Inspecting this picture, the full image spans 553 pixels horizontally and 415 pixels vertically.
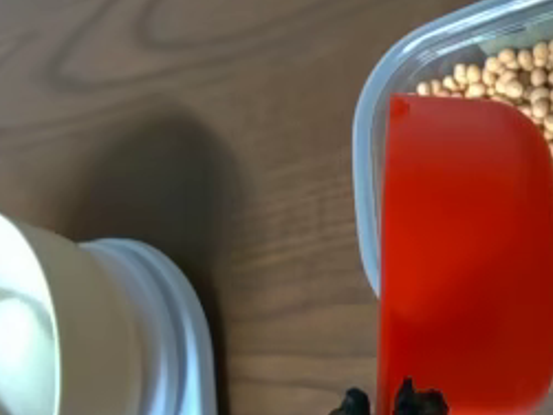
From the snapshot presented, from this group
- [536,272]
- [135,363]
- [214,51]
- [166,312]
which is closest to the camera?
[536,272]

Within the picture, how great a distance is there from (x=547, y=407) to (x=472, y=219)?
21.0 centimetres

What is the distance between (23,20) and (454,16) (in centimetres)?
40.4

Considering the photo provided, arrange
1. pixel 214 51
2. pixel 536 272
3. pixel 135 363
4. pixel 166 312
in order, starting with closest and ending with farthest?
pixel 536 272 → pixel 135 363 → pixel 166 312 → pixel 214 51

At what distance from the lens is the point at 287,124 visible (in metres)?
0.381

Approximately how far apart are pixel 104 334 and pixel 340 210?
0.123m

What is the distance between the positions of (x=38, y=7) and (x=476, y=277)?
0.516m

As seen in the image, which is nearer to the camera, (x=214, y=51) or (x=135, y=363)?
(x=135, y=363)

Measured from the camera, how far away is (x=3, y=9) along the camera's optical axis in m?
0.576

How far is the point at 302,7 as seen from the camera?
386mm

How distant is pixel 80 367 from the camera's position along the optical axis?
31.4 cm

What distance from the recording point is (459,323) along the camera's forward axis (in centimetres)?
9.6

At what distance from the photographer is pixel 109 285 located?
14.21 inches

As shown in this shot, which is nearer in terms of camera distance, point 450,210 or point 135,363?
point 450,210

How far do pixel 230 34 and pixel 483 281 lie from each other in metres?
0.344

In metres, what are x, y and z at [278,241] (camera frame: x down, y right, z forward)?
(0.018, 0.003, 0.373)

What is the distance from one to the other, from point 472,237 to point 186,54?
1.194 feet

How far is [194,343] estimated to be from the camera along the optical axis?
37.2 cm

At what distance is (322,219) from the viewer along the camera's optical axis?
0.357 metres

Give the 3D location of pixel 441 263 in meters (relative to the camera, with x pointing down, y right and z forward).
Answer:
(0.008, 0.023, 0.096)

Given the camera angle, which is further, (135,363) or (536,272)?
(135,363)

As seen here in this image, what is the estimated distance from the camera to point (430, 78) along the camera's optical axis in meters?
0.262

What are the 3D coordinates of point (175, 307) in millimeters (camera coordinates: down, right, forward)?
(52, -51, 379)
